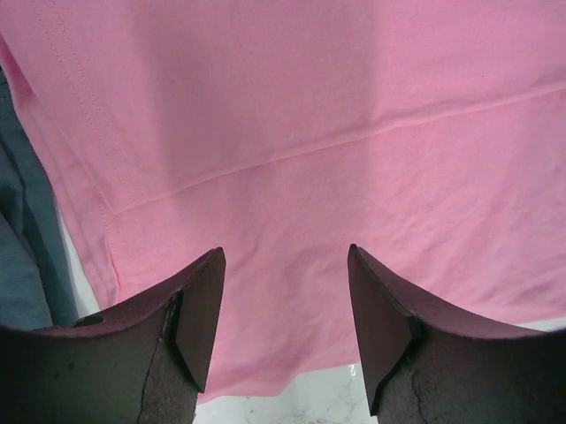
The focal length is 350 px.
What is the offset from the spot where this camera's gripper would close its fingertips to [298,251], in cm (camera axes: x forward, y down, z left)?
(7.8, 0.6, -0.8)

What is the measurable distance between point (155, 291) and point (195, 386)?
0.107ft

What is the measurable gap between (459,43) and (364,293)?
0.160 meters

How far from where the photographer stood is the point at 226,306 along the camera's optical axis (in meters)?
0.234

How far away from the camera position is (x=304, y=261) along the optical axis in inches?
9.10

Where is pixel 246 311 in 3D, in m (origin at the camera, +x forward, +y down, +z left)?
(0.239, 0.068, 0.029)

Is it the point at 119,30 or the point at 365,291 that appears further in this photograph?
the point at 119,30

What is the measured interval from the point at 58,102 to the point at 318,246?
16.1 cm

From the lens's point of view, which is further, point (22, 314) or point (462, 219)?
point (462, 219)

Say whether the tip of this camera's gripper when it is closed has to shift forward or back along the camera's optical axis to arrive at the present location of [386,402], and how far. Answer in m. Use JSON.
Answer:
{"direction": "back", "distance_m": 0.056}

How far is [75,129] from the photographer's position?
0.529 feet

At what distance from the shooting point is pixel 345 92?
0.629 feet

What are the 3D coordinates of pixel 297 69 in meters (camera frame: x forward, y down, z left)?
(0.182, -0.076, -0.005)

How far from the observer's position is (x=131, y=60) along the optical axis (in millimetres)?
164

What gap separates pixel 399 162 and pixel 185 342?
170 millimetres

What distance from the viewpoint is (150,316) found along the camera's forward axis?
0.252ft

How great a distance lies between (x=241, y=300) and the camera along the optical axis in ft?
0.770

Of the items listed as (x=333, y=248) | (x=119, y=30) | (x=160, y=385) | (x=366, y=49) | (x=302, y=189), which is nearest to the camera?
(x=160, y=385)

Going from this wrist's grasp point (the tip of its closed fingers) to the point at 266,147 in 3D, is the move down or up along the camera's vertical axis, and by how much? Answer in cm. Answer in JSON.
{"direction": "up", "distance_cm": 5.5}

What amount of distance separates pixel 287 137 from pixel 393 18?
8.3 cm

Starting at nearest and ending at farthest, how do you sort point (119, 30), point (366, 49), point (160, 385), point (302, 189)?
point (160, 385) → point (119, 30) → point (366, 49) → point (302, 189)

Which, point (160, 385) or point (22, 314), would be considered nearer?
point (160, 385)

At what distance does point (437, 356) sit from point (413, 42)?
179 mm

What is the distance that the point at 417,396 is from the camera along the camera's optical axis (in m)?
0.071

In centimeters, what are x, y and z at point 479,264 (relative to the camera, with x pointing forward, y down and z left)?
(26.4, 3.9, -14.7)

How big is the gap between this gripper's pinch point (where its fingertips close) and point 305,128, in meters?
0.082

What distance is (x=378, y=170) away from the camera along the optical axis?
8.46 inches
